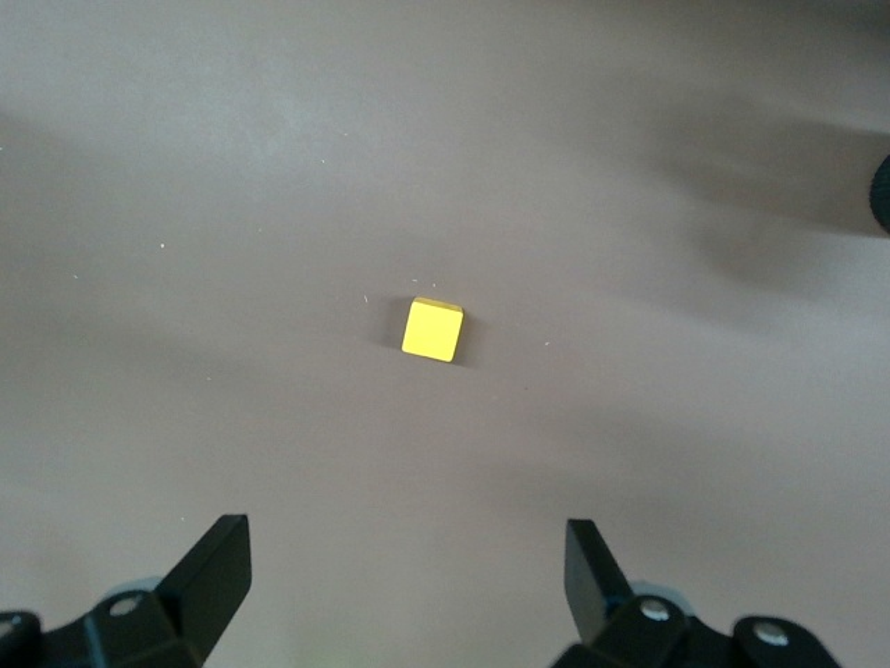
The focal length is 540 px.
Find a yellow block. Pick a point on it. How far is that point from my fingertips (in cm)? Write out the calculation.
Where the fingertips would meet: at (413, 532), depth: about 16.4 cm
Yellow block: at (434, 320), depth: about 51.0 cm
Forward = object depth - fingertip depth = 51.0 - 16.4 = 34.6 cm
Right of the fingertips: about -0.2 cm
Down from the fingertips: about -7.4 cm
Total distance = sqrt(forward^2 + right^2 + down^2) = sqrt(34.6^2 + (-0.2)^2 + (-7.4)^2) = 35.4 cm
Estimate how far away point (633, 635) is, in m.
0.098
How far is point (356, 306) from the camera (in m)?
0.562
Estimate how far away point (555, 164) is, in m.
0.530
